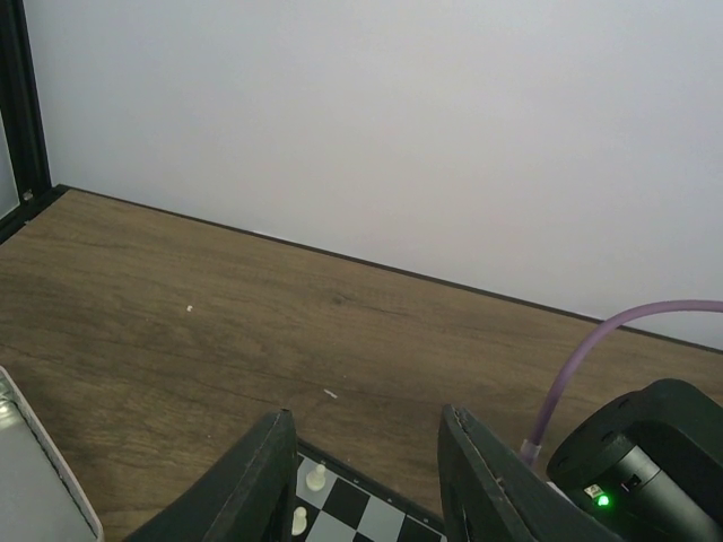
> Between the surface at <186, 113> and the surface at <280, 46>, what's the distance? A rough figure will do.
148 mm
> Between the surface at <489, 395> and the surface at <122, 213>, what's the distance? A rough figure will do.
518 mm
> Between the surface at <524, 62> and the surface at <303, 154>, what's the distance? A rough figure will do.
290 mm
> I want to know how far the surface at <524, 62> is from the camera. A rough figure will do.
509 mm
